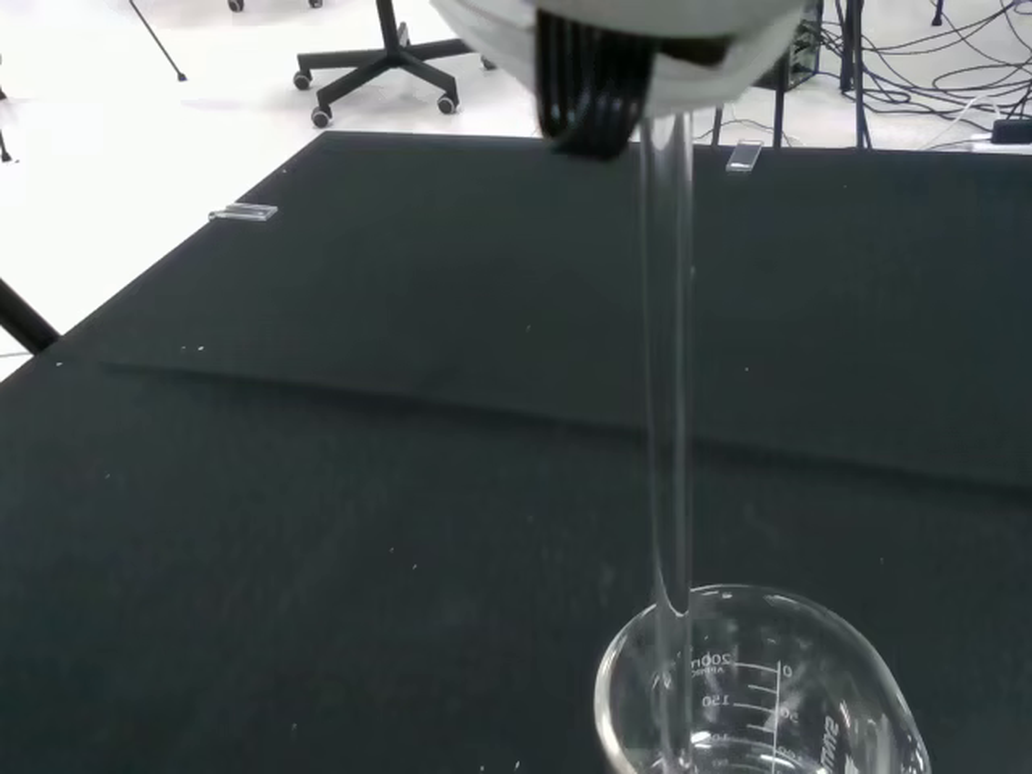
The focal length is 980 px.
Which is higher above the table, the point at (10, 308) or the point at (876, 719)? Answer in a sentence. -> It's the point at (876, 719).
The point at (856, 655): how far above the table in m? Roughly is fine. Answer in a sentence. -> It's 0.10 meters up.
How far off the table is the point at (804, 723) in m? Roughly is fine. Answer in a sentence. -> Its height is 0.06 meters.
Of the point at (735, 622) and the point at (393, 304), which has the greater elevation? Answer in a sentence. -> The point at (735, 622) is higher.
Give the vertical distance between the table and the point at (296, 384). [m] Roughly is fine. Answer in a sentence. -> Its height is 0.00 meters.
